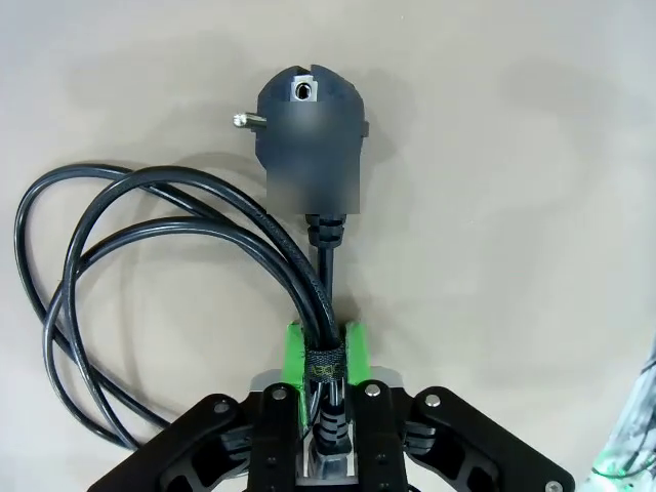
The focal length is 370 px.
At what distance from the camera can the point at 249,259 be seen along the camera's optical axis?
0.146 meters

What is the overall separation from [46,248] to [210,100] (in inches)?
4.16

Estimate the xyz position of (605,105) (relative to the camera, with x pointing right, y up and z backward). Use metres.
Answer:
(0.131, 0.070, -0.129)

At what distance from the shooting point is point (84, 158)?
5.14 inches

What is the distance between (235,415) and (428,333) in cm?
9.5

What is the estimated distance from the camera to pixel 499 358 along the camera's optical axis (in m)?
0.164

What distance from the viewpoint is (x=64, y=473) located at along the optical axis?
0.621 feet

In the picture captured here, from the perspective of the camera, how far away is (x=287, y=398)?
4.04 inches

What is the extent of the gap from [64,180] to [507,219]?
19.3 cm

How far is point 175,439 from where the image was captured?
0.085 m

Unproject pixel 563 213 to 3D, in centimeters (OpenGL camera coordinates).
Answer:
(10.7, 1.8, -14.4)

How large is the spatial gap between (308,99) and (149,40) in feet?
0.262

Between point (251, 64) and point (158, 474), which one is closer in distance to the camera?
point (158, 474)

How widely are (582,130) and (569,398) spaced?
151mm

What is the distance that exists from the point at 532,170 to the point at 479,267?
0.048 m

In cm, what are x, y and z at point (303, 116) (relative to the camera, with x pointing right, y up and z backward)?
(-0.6, 3.8, -9.9)

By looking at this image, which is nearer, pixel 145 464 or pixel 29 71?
pixel 145 464

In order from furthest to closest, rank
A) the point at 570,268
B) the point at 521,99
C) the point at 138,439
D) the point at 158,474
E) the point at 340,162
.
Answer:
1. the point at 138,439
2. the point at 570,268
3. the point at 521,99
4. the point at 340,162
5. the point at 158,474

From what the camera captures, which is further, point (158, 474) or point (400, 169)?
point (400, 169)

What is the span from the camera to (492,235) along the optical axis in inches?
5.75

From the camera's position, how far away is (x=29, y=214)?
13.6 centimetres

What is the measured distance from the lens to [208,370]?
16.1 centimetres

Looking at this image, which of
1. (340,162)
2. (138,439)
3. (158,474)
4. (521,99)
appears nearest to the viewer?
(158,474)
